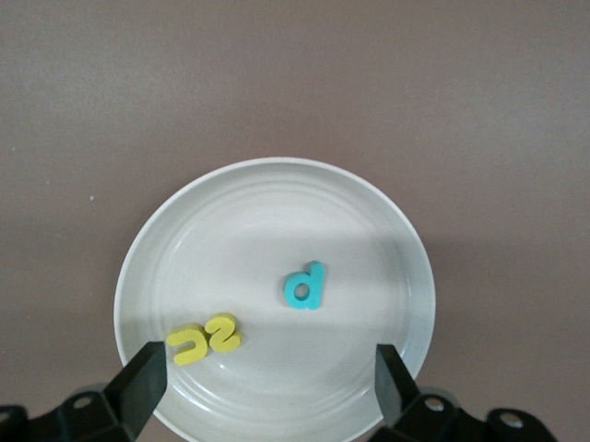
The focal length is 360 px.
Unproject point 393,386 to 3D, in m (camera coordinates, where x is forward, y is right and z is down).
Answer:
(0.119, 0.032, 0.055)

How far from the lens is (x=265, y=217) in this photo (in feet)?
0.756

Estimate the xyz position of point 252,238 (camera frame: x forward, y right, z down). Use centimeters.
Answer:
(23.2, -2.9, 1.1)

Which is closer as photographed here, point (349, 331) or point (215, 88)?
point (215, 88)

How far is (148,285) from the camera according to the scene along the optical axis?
0.223 metres

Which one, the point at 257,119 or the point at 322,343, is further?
the point at 322,343

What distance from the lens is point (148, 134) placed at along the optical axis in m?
0.220

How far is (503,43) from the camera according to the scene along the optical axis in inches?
9.24

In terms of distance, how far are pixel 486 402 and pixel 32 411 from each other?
12.86 inches

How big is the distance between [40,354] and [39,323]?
0.022 metres

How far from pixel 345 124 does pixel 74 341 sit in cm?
22.9

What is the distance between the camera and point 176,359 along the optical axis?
0.764 feet

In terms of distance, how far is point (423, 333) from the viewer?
9.20 inches

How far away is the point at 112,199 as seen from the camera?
223mm

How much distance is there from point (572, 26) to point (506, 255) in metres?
0.160

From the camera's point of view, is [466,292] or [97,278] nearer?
[97,278]

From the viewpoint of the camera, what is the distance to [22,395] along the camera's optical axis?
0.236m
